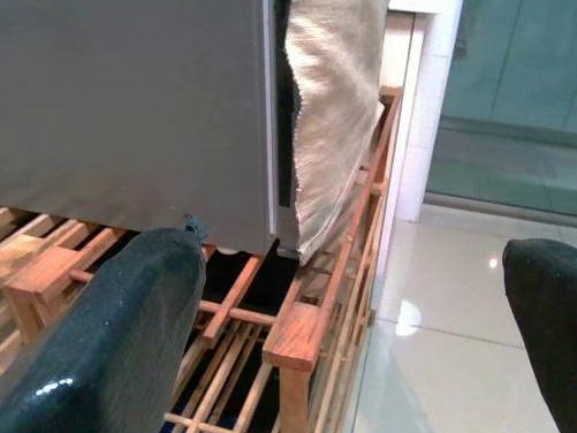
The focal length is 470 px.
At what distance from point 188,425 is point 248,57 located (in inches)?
14.34

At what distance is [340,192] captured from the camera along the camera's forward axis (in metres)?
0.42

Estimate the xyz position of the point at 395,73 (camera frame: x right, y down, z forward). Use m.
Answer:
(0.179, -0.240, 0.772)

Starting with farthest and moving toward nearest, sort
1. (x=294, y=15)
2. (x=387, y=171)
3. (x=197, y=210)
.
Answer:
(x=387, y=171) → (x=197, y=210) → (x=294, y=15)

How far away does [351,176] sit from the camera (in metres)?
0.46

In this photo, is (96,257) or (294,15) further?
(96,257)

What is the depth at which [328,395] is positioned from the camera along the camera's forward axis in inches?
20.18

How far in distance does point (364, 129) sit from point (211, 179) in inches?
7.62

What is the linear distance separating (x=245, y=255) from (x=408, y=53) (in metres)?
0.51

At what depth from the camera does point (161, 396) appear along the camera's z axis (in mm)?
78

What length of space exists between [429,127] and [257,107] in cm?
105.2

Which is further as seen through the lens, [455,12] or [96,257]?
[455,12]

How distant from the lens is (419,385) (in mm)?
989

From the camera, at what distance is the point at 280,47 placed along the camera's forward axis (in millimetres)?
294

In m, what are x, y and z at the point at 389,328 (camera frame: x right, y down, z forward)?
(0.242, 0.268, 1.116)

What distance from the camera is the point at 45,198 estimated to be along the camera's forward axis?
43.7 cm

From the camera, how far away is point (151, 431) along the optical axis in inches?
3.01

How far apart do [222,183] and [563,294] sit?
0.30 meters

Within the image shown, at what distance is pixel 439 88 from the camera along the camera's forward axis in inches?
47.58

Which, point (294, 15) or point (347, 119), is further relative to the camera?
point (347, 119)

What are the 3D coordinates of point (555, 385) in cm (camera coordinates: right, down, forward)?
(4.7, 3.0, 8.0)

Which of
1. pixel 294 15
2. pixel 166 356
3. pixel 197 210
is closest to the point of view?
pixel 166 356
